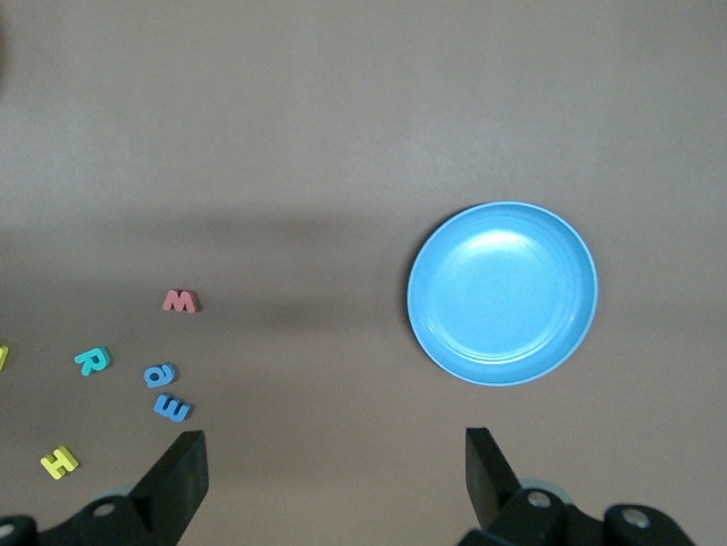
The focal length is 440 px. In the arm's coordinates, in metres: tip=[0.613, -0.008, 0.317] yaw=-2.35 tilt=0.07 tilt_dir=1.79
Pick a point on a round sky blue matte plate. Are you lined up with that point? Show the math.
Round sky blue matte plate: pixel (503, 295)
Going straight down, the gripper lands at: (364, 277)
Error right in the image ≈ 0.152 m
Error up in the image ≈ -0.021 m
Image right, in the arm's axes = (cos(yaw), sin(yaw)) = (cos(-2.35), sin(-2.35)) = (-0.703, -0.711)
Image up, in the arm's axes = (-sin(yaw), cos(yaw)) = (0.711, -0.703)
Move = error right * image right + error up * image up = 0.152 * (-0.703, -0.711) + (-0.021) * (0.711, -0.703) = (-0.122, -0.093) m
New position = tip + move = (0.613, -0.008) + (-0.122, -0.093) = (0.491, -0.101) m
Length of the move = sqrt((-0.122)^2 + (-0.093)^2) = 0.153 m
Lined up (within 0.02 m)? 0.153 >= 0.02, so no
